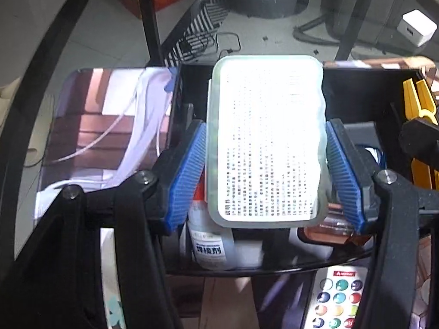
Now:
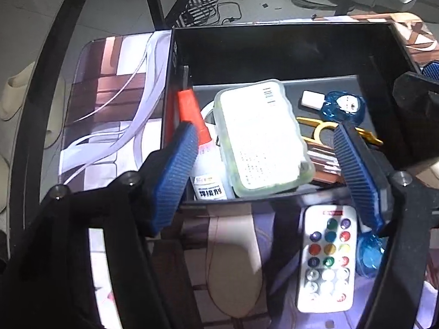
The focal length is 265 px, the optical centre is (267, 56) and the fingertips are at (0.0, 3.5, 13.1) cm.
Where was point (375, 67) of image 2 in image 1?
[396, 117]
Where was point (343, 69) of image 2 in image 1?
[360, 116]
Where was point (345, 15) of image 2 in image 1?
[354, 57]
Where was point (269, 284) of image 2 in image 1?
out of view
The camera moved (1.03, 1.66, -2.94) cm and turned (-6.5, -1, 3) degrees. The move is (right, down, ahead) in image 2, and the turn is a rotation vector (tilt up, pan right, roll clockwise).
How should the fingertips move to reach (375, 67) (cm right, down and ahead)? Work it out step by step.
Match in image 1: (396, 117)
Lens distortion: too large to triangulate
Depth by eye ≈ 22.9 cm
Right of the camera ≈ 9.9 cm
Down from the camera ≈ 1.0 cm
From the fingertips = (right, down, depth) - fingertips = (9.9, 1.0, 22.9) - (0.0, 3.5, 13.1) = (9.9, -2.5, 9.8) cm
If I closed now, would that point be between the fingertips? no
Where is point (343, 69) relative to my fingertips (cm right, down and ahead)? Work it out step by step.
Match in image 1: (360, 116)
Lens distortion: too large to triangulate
Depth by eye ≈ 24.5 cm
Right of the camera ≈ 7.3 cm
Down from the camera ≈ 1.2 cm
From the fingertips = (right, down, depth) - fingertips = (7.3, 1.2, 24.5) - (0.0, 3.5, 13.1) = (7.3, -2.3, 11.4) cm
If I closed now, would that point be between the fingertips? no
